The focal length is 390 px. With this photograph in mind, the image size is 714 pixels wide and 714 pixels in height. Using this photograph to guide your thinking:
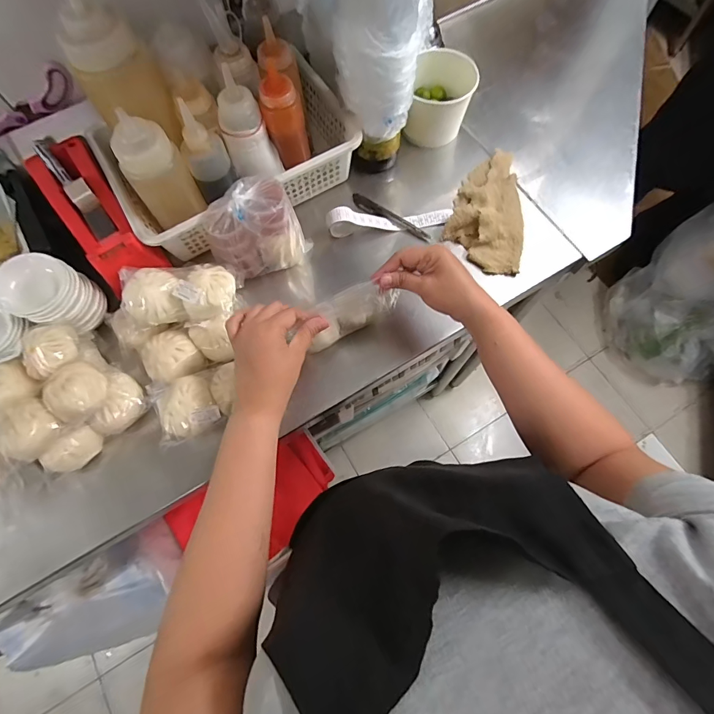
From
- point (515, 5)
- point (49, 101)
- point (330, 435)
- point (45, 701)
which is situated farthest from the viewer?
point (45, 701)

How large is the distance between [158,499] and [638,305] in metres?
1.402

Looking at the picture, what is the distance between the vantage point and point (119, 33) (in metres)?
0.379

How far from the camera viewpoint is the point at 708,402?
46.02 inches

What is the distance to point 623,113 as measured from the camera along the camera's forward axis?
61.5cm

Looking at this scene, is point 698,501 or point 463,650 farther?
point 698,501

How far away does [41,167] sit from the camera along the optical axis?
1.582 feet

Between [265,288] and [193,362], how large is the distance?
14.4 cm

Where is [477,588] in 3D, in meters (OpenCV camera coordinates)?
(0.069, 0.132, 0.223)

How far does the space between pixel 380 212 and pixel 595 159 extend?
0.351 meters

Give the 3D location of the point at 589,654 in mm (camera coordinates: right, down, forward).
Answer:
(106, 135, 178)

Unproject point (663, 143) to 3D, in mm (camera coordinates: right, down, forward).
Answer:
(811, -565, 1033)

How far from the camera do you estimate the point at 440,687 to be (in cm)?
18.5

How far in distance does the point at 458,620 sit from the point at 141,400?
403 mm

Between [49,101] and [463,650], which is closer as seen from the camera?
[463,650]

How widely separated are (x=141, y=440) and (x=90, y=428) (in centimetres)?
8.9

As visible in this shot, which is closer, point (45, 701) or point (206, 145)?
point (206, 145)

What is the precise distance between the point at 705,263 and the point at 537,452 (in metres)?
1.015

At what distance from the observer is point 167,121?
442mm

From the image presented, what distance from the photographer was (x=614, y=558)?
20.4cm

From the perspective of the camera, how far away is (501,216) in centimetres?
53.8

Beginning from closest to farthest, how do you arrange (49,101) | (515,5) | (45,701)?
(49,101)
(515,5)
(45,701)

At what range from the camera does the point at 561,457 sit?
39.5 cm
